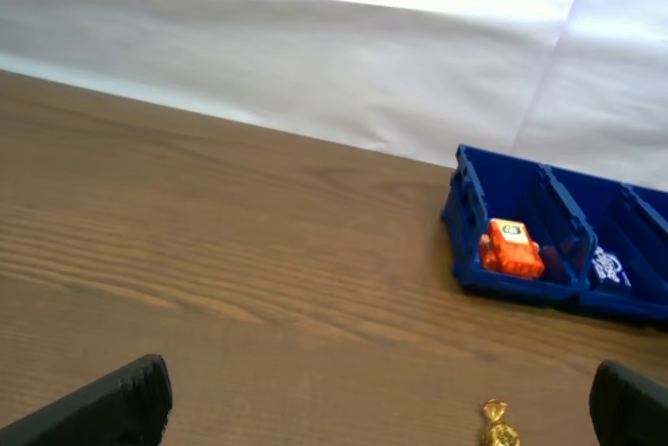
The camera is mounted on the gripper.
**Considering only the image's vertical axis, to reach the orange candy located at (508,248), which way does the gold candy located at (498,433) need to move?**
Up.

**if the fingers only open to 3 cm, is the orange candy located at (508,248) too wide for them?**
Yes.

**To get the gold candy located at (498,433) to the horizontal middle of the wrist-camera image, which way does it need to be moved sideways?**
Left.

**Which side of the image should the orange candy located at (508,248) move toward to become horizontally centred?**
Left.

